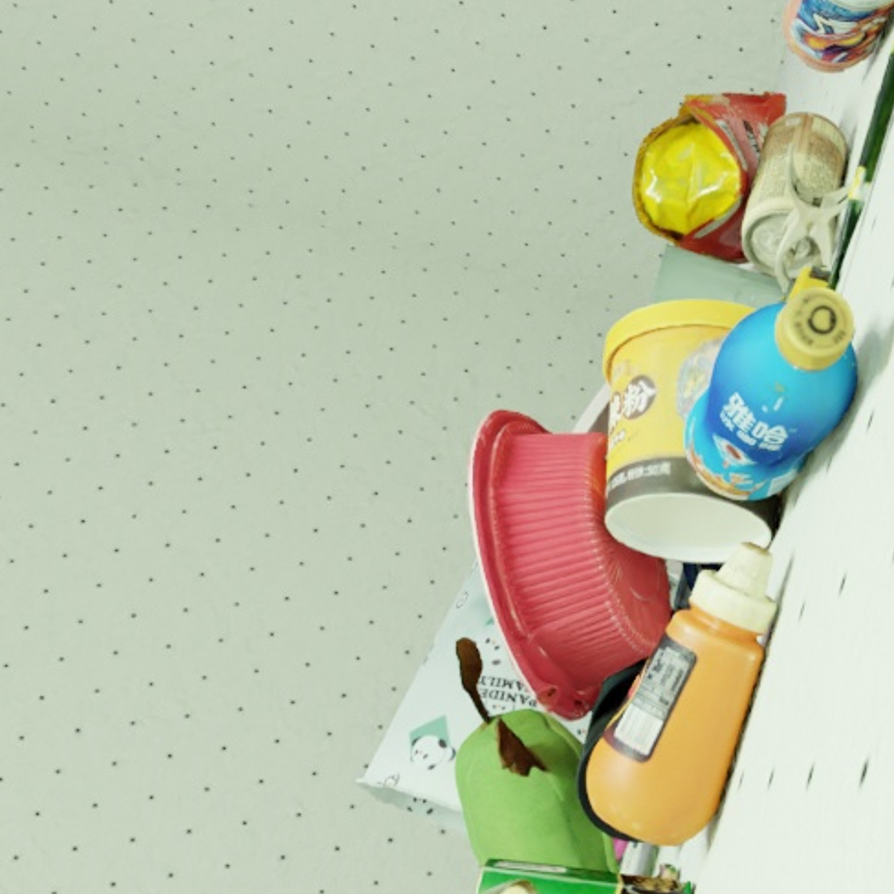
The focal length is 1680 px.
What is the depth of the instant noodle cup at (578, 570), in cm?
99.6
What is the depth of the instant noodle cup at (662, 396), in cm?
94.2
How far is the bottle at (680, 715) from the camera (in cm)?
81.0
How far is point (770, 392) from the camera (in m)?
0.746
